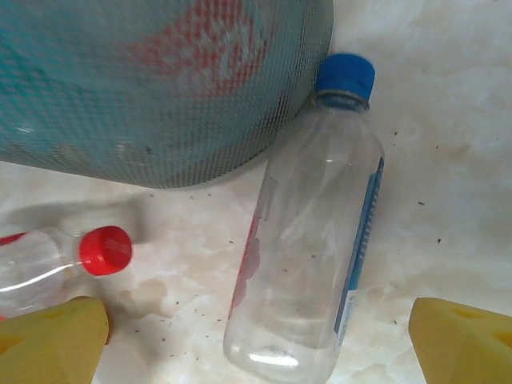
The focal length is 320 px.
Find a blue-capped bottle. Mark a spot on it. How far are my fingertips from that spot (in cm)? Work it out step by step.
Where the fingertips would meet: at (258, 314), depth ≈ 9.3 cm
Blue-capped bottle: at (308, 240), depth ≈ 15.4 cm
Forward = object depth - fingertip depth = 15.4 - 9.3 = 6.1 cm
Right of the fingertips ≈ 2.5 cm
Down from the fingertips ≈ -1.3 cm
Distance = √(forward² + right² + down²) = √(6.1² + 2.5² + (-1.3)²) = 6.7 cm
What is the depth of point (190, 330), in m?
0.206
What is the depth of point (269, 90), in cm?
15.1
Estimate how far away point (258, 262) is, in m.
0.157
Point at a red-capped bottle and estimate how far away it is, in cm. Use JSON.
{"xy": [48, 268], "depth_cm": 19.9}
